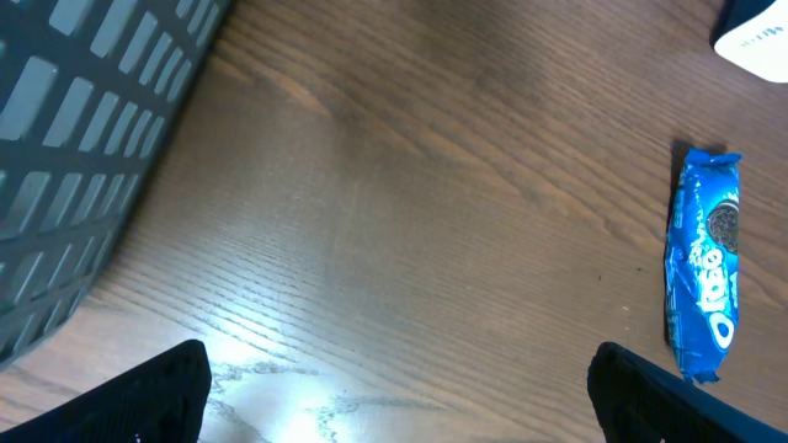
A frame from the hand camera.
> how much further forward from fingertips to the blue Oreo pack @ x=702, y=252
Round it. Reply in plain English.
Along the gripper's pointing direction, the blue Oreo pack @ x=702, y=252 lies ahead of the fingertips by 22 cm.
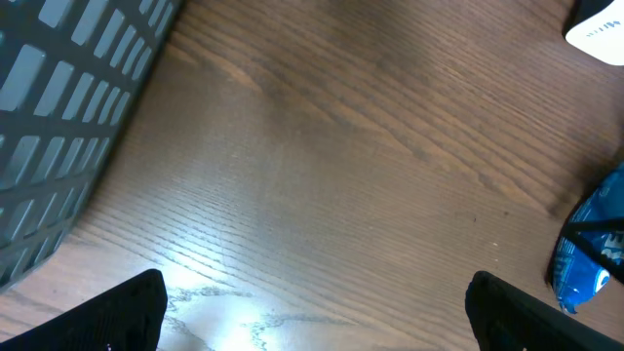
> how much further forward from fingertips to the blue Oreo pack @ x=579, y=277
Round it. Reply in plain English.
Along the gripper's pointing direction, the blue Oreo pack @ x=579, y=277 lies ahead of the fingertips by 18 cm.
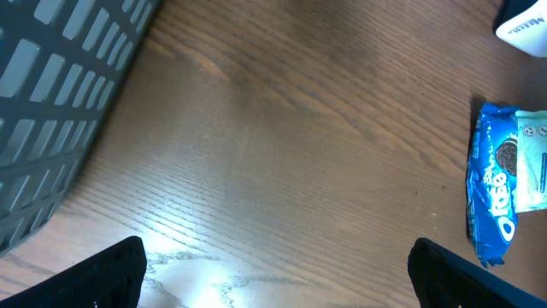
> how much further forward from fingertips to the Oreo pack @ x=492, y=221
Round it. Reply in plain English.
Along the gripper's pointing direction, the Oreo pack @ x=492, y=221 lies ahead of the fingertips by 20 cm.
